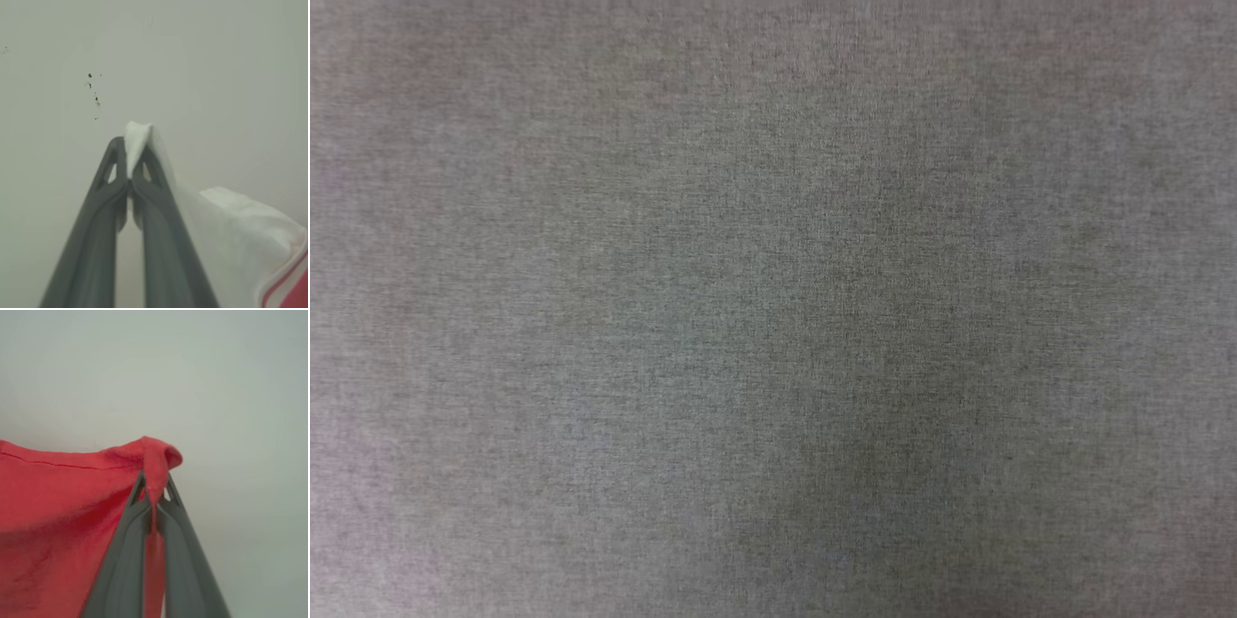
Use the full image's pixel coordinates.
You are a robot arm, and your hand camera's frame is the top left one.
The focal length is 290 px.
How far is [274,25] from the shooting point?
1.491 ft

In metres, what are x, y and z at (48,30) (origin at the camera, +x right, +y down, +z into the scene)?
(-0.153, -0.180, 0.390)

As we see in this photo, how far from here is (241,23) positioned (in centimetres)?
44.7

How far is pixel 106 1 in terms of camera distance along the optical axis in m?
0.399

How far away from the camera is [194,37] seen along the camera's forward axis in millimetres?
438

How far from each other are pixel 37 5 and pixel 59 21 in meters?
0.038

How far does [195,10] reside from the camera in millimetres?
431

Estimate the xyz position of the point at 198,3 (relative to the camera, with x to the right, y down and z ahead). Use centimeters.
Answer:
(7.1, -23.7, 42.8)

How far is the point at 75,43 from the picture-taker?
1.317 ft

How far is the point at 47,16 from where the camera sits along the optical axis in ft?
1.267

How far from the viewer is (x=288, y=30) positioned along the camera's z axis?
18.15 inches

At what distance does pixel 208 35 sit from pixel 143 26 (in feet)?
0.353
